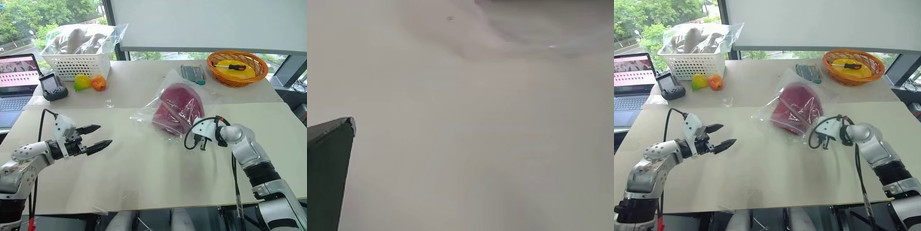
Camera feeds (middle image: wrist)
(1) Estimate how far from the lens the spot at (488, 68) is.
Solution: Approximately 243mm
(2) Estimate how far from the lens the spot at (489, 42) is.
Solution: Approximately 258mm
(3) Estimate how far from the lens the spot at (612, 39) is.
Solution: Approximately 256mm
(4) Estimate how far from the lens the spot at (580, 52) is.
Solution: Approximately 249mm
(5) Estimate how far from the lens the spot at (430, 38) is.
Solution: Approximately 260mm
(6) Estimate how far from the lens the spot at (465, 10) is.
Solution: Approximately 276mm
